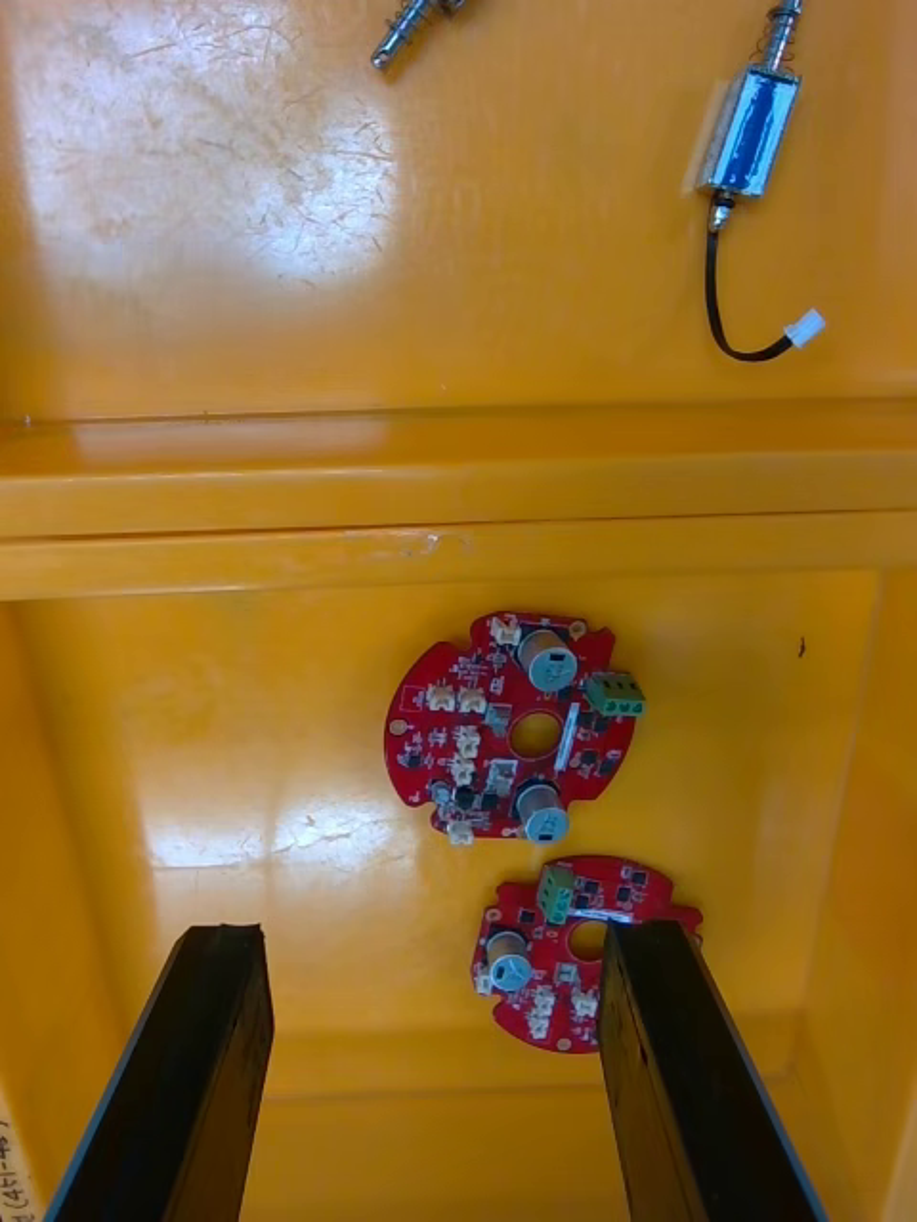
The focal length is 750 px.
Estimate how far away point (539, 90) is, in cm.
20.7
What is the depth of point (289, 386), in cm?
23.4
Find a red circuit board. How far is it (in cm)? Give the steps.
Pixel: (562, 999)
Opposite edges: (498, 1024), (639, 863)
Apparent span = √((639 - 498)² + (1024 - 863)²) = 214 px
True span ≈ 9.1 cm
Depth = focal length · true span / apparent span = 750 · 9.1 / 214 = 31.9 cm
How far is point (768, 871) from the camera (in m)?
0.303
